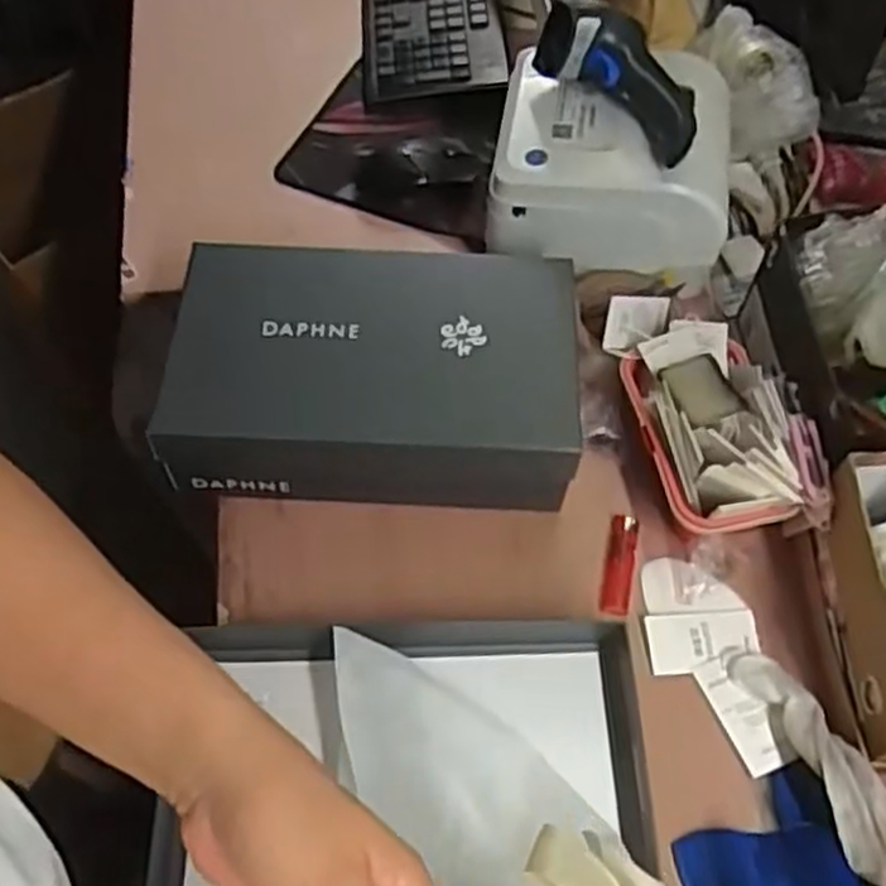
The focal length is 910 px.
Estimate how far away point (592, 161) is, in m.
0.726
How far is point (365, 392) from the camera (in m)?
0.655
